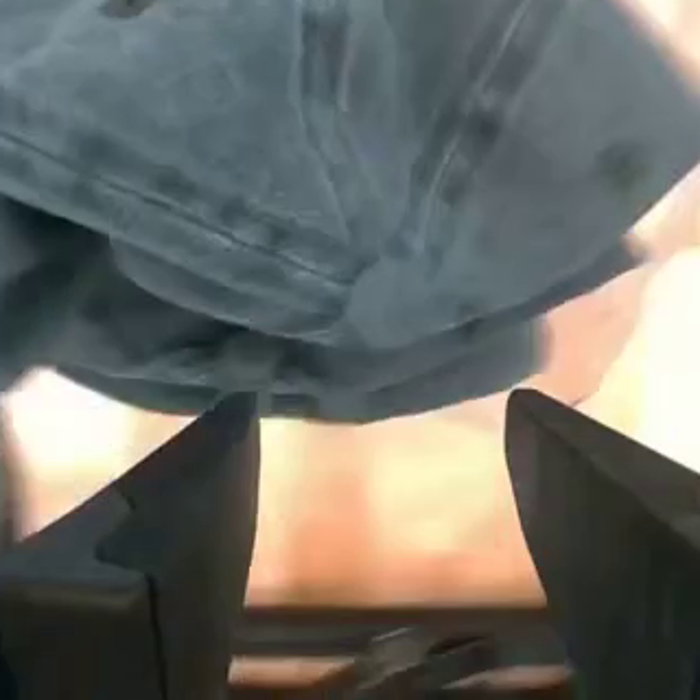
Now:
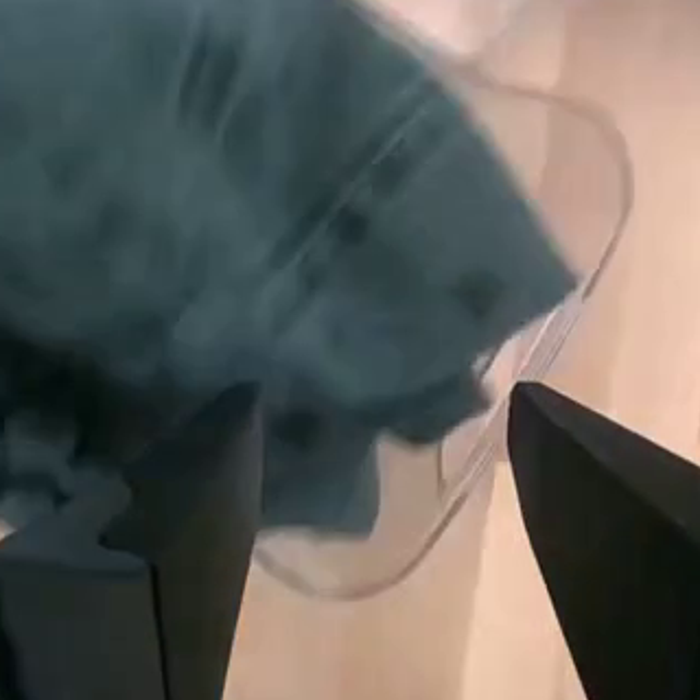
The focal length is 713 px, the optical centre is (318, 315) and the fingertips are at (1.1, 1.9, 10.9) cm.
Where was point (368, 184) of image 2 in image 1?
[493, 84]
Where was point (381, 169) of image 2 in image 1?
[504, 62]
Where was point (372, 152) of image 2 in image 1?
[491, 46]
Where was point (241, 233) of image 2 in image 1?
[383, 182]
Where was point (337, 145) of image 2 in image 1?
[453, 44]
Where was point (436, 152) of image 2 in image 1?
[557, 27]
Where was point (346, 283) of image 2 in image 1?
[488, 188]
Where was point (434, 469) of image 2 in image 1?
[601, 300]
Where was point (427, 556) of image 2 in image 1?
[602, 383]
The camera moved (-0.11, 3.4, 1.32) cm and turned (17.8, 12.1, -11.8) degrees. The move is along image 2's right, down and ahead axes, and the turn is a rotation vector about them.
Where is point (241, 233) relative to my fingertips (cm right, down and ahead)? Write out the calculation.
Match in image 1: (383, 182)
Lens distortion: small
Corrected for the turn = (383, 182) rotated by (-17.8, -12.1, 11.8) degrees = (235, 405)
Parallax in y = 405 − 233 = 172 px
Pixels from centre = 405 − 315 = 90 px
Depth = (focal length × move down − pixels from centre × move ahead) ÷ parallax = (713 × 3.4 − 90 × 1.32) ÷ 172 = (2424.2 − 118.8) ÷ 172 = 2305.4 ÷ 172 = 13.4 cm
Right of the camera = (x − centre x) × depth ÷ focal length = (241 − 318) × 13.4 ÷ 713 = -1.4 cm
Down from the camera = (y − centre y) × depth ÷ focal length = (233 − 315) × 13.4 ÷ 713 = -1.5 cm
From the fingertips = (right, down, depth) − fingertips = (-1.4, -1.5, 13.4) − (1.1, 1.9, 10.9) = (-2.5, -3.4, 2.5) cm
Between the fingers? no
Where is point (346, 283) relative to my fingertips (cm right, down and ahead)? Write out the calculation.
Match in image 1: (488, 188)
Lens distortion: small
Corrected for the turn = (488, 188) rotated by (-17.8, -12.1, 11.8) degrees = (333, 432)
Parallax in y = 432 − 283 = 149 px
Pixels from centre = 432 − 315 = 117 px
Depth = (focal length × move down − pixels from centre × move ahead) ÷ parallax = (713 × 3.4 − 117 × 1.32) ÷ 149 = (2424.2 − 154.44) ÷ 149 = 2269.76 ÷ 149 = 15.2 cm
Right of the camera = (x − centre x) × depth ÷ focal length = (346 − 318) × 15.2 ÷ 713 = 0.6 cm
Down from the camera = (y − centre y) × depth ÷ focal length = (283 − 315) × 15.2 ÷ 713 = -0.7 cm
From the fingertips = (right, down, depth) − fingertips = (0.6, -0.7, 15.2) − (1.1, 1.9, 10.9) = (-0.5, -2.6, 4.3) cm
Between the fingers? no
